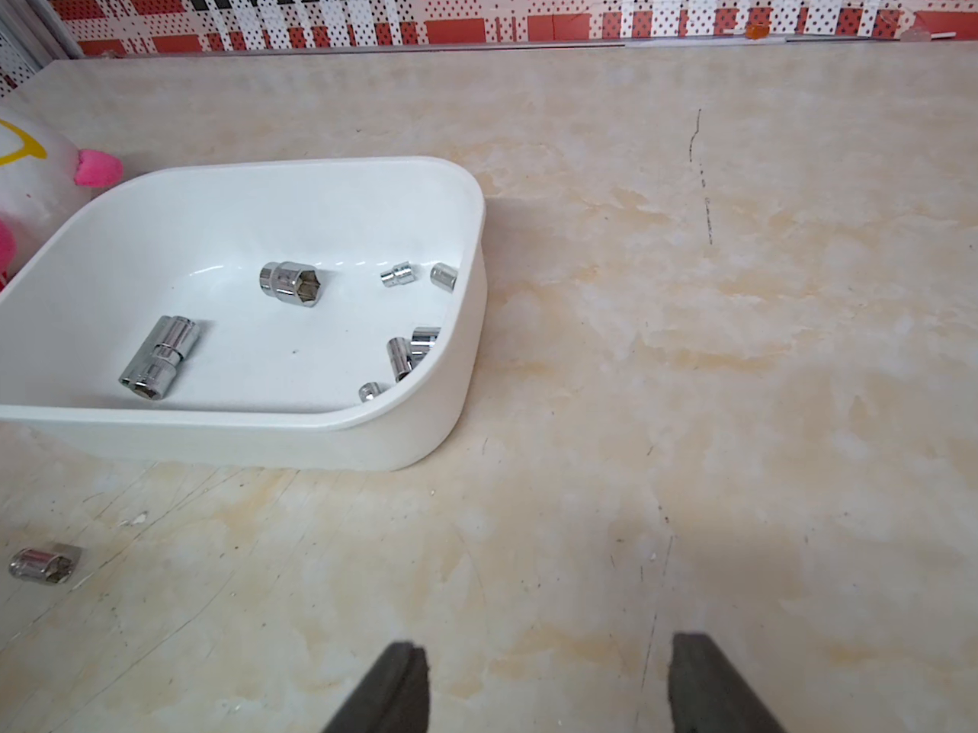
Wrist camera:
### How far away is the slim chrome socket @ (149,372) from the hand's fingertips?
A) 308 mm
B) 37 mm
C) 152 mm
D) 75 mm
A

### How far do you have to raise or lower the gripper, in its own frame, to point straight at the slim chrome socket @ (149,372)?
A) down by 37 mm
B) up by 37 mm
A

